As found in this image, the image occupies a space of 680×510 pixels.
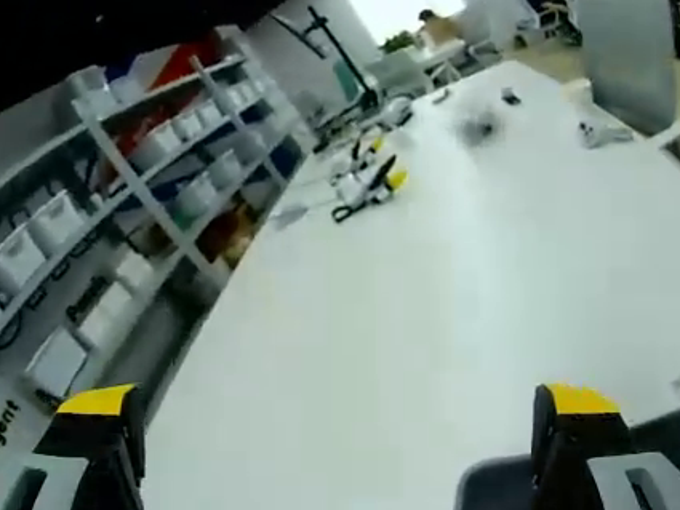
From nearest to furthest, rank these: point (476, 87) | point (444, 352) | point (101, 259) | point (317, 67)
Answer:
point (444, 352), point (476, 87), point (101, 259), point (317, 67)

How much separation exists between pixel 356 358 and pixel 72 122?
103.80 inches

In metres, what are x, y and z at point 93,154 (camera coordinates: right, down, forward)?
(-2.076, -0.832, 2.216)

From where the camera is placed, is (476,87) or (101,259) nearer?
(476,87)

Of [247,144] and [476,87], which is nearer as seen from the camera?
[476,87]

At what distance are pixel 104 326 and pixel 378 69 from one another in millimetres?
2835

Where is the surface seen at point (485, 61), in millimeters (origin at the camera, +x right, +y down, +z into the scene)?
(1317, -1712, 2475)

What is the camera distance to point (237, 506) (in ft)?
1.258

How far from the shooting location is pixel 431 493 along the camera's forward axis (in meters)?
0.289

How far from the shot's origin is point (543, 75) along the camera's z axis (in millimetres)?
931

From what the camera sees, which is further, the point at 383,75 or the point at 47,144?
the point at 383,75

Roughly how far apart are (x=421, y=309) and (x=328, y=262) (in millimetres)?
320

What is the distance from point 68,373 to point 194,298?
1.354 meters

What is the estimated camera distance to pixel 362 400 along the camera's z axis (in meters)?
0.444

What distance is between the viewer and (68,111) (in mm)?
1743

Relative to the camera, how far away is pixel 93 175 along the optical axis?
2.202 m

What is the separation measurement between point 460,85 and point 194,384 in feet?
5.056

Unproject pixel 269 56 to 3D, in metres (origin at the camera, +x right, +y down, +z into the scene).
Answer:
(-1.171, -3.321, 4.914)

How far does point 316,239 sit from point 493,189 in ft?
1.603

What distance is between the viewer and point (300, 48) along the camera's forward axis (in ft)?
15.687

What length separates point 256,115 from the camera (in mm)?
4234

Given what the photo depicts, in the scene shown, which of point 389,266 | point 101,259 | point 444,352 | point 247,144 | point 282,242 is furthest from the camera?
point 247,144

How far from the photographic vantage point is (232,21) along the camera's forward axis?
406.7 centimetres
